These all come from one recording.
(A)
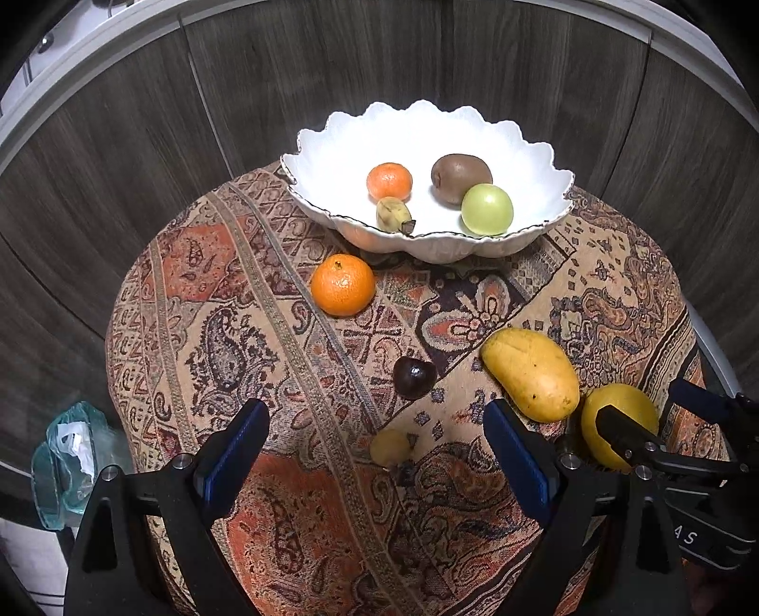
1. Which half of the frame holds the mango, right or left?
Right.
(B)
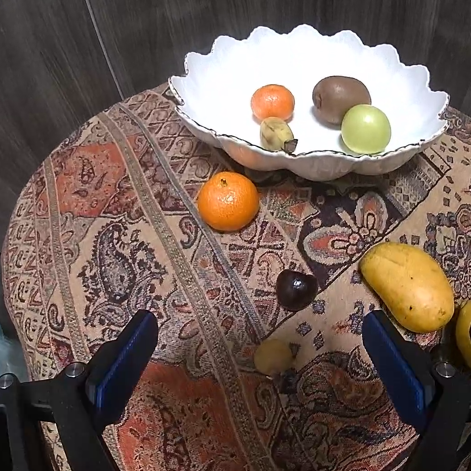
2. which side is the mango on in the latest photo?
Right.
